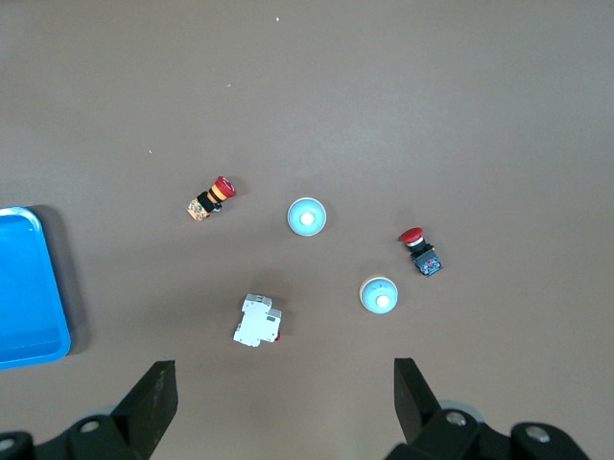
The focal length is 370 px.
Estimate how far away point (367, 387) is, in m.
0.667
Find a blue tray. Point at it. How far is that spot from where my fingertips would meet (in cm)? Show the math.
Where the fingertips would meet: at (284, 366), depth ≈ 16.4 cm
Blue tray: at (35, 337), depth ≈ 64.1 cm
Forward = object depth − fingertip depth = 64.1 − 16.4 = 47.7 cm
Right of the fingertips ≈ -46.8 cm
Down from the fingertips ≈ 12.6 cm
Distance = √(forward² + right² + down²) = √(47.7² + (-46.8)² + 12.6²) = 68.0 cm
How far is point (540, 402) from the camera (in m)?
0.675
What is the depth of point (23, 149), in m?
0.598
